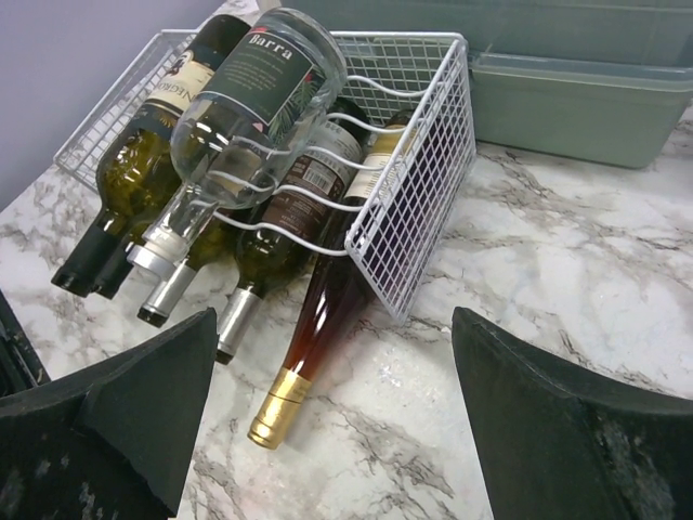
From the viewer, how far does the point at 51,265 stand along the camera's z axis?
23.52 inches

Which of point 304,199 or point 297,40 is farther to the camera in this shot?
point 304,199

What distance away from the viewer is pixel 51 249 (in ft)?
2.020

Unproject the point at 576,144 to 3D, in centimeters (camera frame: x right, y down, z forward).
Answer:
(21.0, -11.0, 39.0)

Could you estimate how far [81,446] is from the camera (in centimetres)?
7.5

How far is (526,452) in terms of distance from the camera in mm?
85

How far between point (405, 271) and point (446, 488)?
16.9cm

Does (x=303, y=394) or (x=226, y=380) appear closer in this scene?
(x=303, y=394)

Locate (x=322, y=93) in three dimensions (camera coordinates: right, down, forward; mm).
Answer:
(-23, -140, 350)

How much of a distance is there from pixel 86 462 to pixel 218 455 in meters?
0.348

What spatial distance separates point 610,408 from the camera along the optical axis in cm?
6.1

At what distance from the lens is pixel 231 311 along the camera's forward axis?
39.1 cm

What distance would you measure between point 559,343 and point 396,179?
0.616ft

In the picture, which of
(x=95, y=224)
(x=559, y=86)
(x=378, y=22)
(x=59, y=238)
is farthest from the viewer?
(x=59, y=238)

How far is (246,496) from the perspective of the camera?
360mm

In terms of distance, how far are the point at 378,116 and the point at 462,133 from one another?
9.4 cm

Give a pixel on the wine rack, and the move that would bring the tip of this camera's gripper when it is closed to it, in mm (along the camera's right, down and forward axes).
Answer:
(417, 206), offset (61, -66, 201)

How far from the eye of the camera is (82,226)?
0.617 meters
